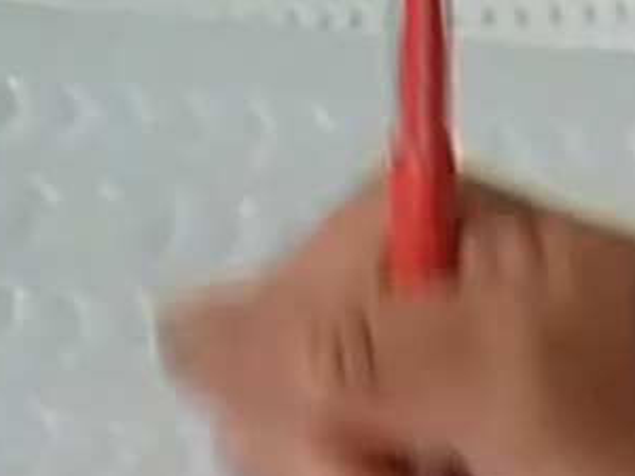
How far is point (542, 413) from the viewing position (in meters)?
0.26

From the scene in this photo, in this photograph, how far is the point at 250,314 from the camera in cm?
26.4

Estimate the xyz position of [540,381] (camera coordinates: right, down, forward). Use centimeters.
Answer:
(3.5, 2.2, 25.7)

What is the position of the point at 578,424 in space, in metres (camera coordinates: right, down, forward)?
(0.041, 0.029, 0.260)

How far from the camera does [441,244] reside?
0.873 feet

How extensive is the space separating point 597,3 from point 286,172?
393 millimetres

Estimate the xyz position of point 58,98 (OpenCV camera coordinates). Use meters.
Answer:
(-0.062, -0.033, 0.408)

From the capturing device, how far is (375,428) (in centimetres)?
26.0

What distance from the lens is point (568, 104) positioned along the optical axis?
15.55 inches

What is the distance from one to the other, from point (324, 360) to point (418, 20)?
2.15 inches

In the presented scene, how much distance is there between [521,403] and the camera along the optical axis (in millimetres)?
257

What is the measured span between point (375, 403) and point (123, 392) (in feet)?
0.35

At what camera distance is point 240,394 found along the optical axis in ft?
0.87

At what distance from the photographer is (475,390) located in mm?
257

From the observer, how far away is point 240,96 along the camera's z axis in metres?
0.41
